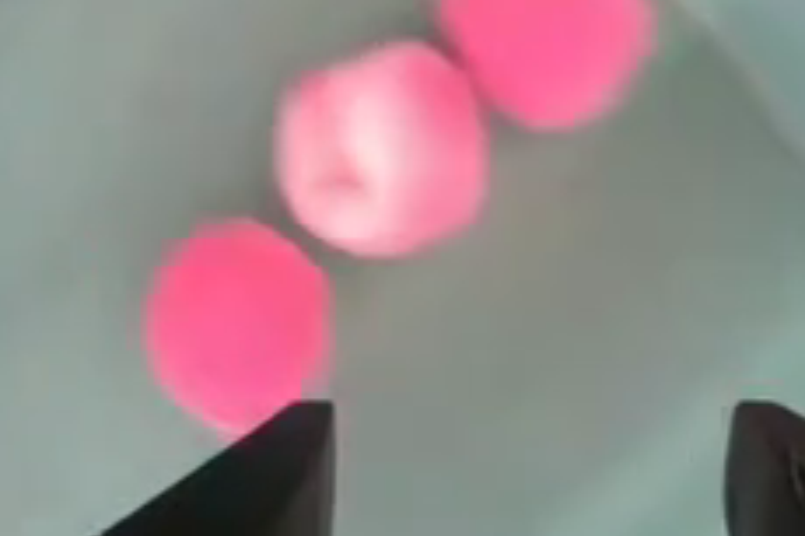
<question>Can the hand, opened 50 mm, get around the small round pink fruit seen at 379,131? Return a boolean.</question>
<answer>true</answer>
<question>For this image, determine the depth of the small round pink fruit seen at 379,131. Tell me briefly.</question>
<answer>The depth is 164 mm.</answer>
